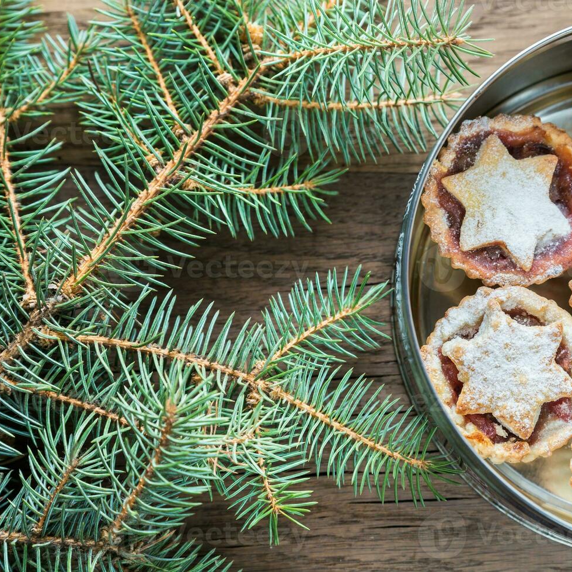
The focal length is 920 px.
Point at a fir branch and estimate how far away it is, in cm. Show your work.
Pixel: (248, 381)
Edge pixels: (43, 331), (429, 463)
Size in the image = sqrt((429 - 43)**2 + (463 - 331)**2) = 408 px
Actual size ~ 14.6 cm
Distance from the camera = focal length * actual size / size in the image = 920 * 14.6 / 408 = 32.9 cm
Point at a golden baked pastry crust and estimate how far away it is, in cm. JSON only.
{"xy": [544, 255], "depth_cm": 39.1}
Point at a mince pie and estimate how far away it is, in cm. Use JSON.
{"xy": [511, 201], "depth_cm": 38.1}
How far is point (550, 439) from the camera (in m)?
0.380
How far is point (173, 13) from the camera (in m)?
0.351
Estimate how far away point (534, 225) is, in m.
0.382
